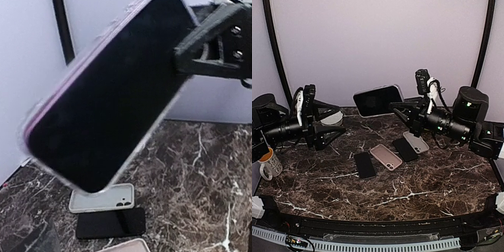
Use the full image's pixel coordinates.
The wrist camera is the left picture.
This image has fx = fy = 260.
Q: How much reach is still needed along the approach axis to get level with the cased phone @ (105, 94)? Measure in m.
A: 0.082 m.
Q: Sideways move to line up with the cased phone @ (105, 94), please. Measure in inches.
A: Left by 1.1 in.
